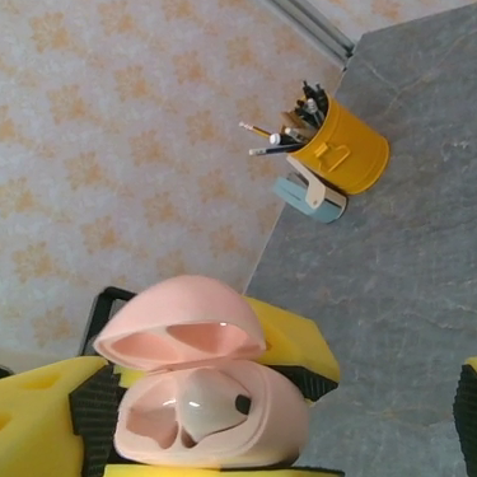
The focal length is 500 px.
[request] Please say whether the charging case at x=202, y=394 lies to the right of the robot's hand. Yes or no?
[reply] No
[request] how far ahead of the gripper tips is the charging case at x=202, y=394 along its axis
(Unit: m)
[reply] 0.011
